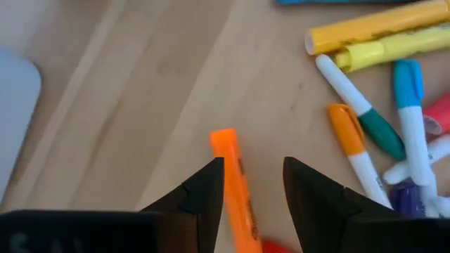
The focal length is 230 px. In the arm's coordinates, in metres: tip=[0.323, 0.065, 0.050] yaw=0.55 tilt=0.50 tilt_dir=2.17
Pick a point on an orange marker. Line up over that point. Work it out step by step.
Orange marker: pixel (236, 191)
Spot straight below the gripper: (244, 167)
Error right in the image ~ -0.005 m
Error up in the image ~ -0.016 m
Image right, in the arm's axes = (cos(yaw), sin(yaw)) = (cos(0.55), sin(0.55)) = (0.853, 0.523)
Image up, in the arm's axes = (-sin(yaw), cos(yaw)) = (-0.523, 0.853)
Move = error right * image right + error up * image up = -0.005 * (0.853, 0.523) + (-0.016) * (-0.523, 0.853) = (0.004, -0.016) m
Target = tip + move = (0.323, 0.065) + (0.004, -0.016) = (0.327, 0.049) m
Length of the move = sqrt(0.004**2 + (-0.016)**2) = 0.016 m
Lined up already (within 0.02 m)? 0.016 < 0.02, so yes
